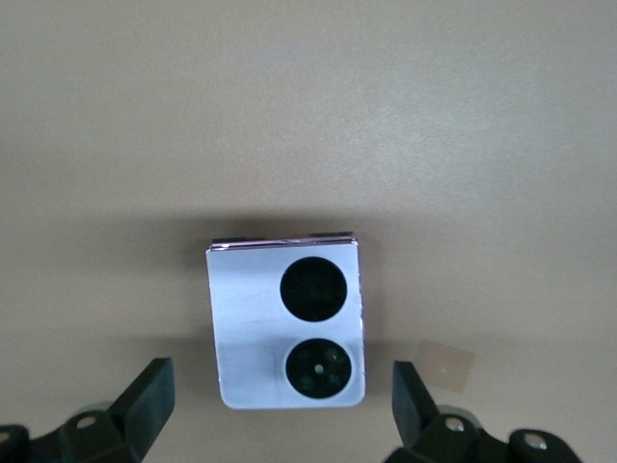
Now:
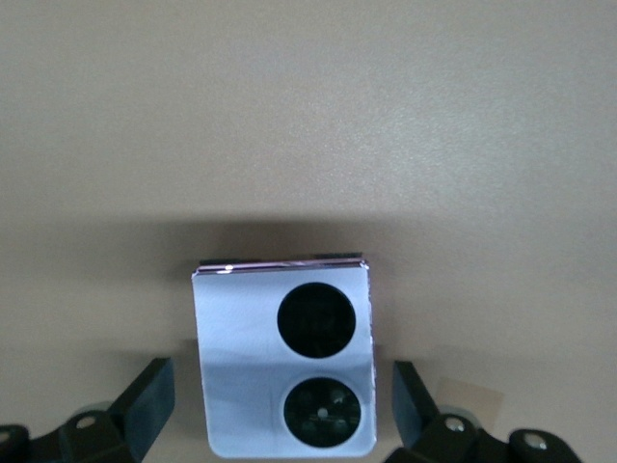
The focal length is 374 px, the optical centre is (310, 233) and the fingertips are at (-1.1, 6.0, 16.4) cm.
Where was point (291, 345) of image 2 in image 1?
[292, 311]
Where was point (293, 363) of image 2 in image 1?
[294, 326]
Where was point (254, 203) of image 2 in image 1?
[259, 189]
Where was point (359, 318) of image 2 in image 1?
[350, 287]
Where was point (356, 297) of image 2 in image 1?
[347, 269]
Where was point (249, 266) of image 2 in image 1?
[255, 243]
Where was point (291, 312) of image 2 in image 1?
[292, 282]
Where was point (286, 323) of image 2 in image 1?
[288, 292]
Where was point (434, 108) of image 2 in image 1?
[415, 106]
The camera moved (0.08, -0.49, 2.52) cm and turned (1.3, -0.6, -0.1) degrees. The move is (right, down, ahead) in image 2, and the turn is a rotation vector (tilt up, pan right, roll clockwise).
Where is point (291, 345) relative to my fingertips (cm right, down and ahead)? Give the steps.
Match in image 1: (292, 311)
Lens distortion: small
Without the rotation = (292, 311) rotated by (-1.3, 0.6, 0.1) degrees = (296, 320)
Parallax in y = 320 - 345 = -25 px
Pixels from centre = 320 - 233 = 87 px
Depth = (focal length * move down - pixels from centre * move ahead) / parallax = (374 * (-0.49) - 87 * 2.52) / (-25) = (-183.26 - 219.24) / (-25) = -402.5 / (-25) = 16.1 cm
Right of the camera = (x - centre x) * depth / focal length = (291 - 310) * 16.1 / 374 = -0.8 cm
Down from the camera = (y - centre y) * depth / focal length = (345 - 233) * 16.1 / 374 = 4.8 cm
From the fingertips = (right, down, depth) - fingertips = (-0.8, 4.8, 16.1) - (-1.1, 6.0, 16.4) = (0.3, -1.2, -0.3) cm
Would closing now pinch that exact spot? maybe
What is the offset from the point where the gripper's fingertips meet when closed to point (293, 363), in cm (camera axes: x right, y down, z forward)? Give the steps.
Match in image 1: (294, 326)
Lens distortion: small
Without the rotation = (294, 326) rotated by (-1.3, 0.6, 0.1) degrees = (298, 335)
Parallax in y = 335 - 363 = -28 px
Pixels from centre = 335 - 233 = 102 px
Depth = (focal length * move down - pixels from centre * move ahead) / parallax = (374 * (-0.49) - 102 * 2.52) / (-28) = (-183.26 - 257.04) / (-28) = -440.3 / (-28) = 15.7 cm
Right of the camera = (x - centre x) * depth / focal length = (293 - 310) * 15.7 / 374 = -0.7 cm
Down from the camera = (y - centre y) * depth / focal length = (363 - 233) * 15.7 / 374 = 5.5 cm
From the fingertips = (right, down, depth) - fingertips = (-0.7, 5.5, 15.7) - (-1.1, 6.0, 16.4) = (0.4, -0.5, -0.7) cm
Would closing now pinch that exact spot? yes
